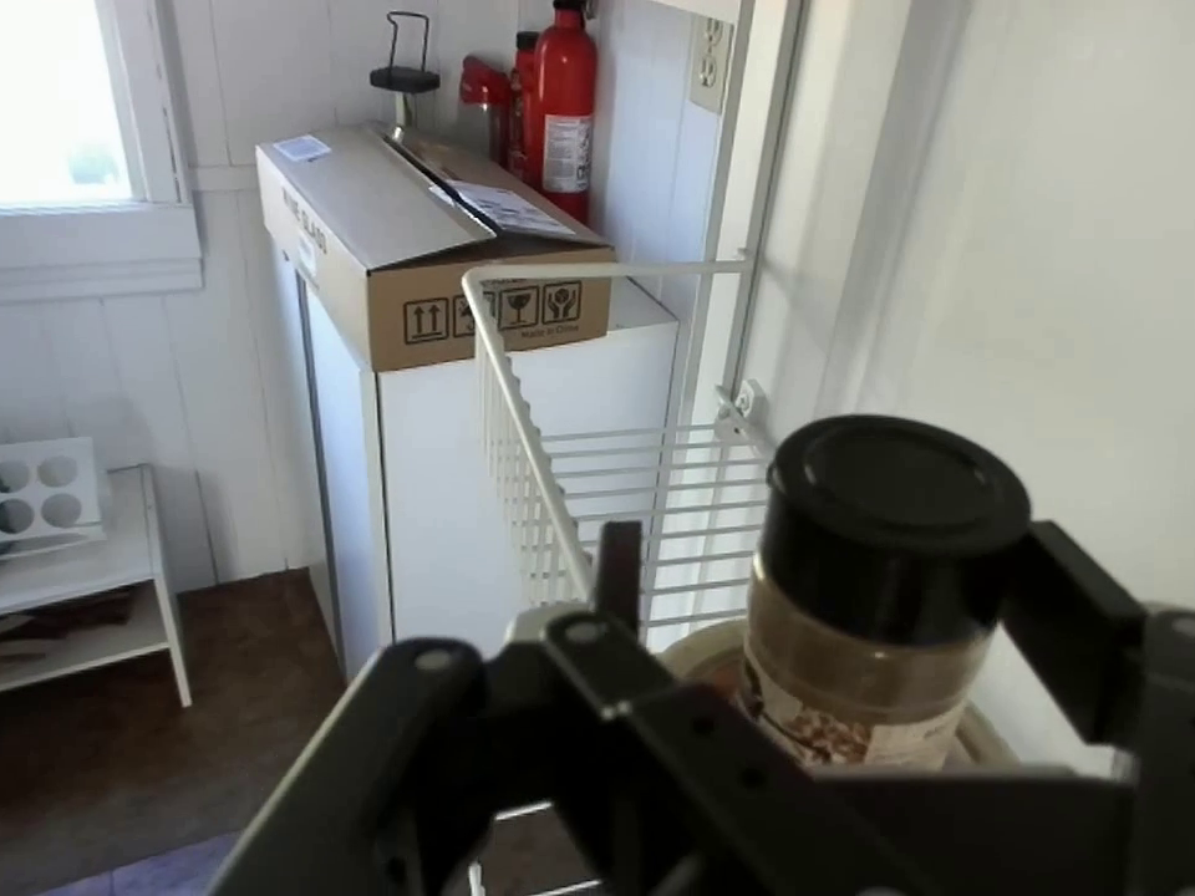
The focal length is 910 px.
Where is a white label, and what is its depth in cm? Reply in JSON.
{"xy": [564, 169], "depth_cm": 123.5}
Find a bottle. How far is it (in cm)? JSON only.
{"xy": [896, 505], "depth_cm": 14.7}
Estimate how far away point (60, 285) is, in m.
1.262
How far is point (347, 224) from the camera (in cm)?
94.2
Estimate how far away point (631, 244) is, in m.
1.186
